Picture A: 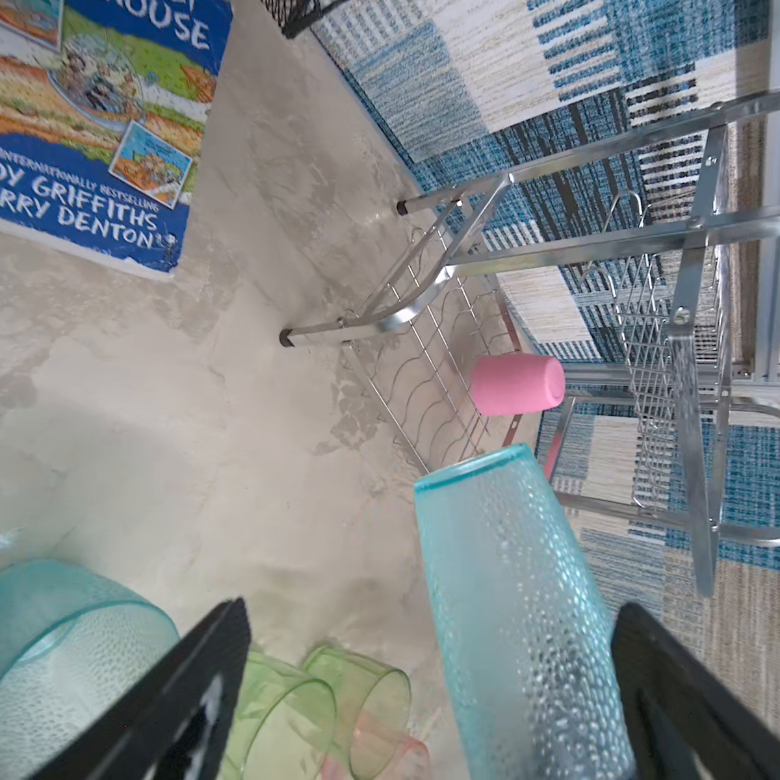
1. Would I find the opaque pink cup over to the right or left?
right
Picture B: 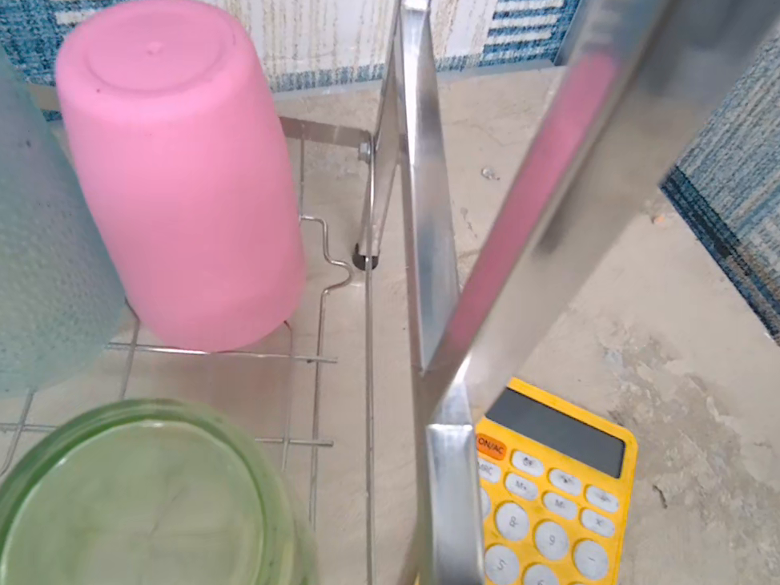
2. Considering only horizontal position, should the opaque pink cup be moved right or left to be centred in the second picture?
right
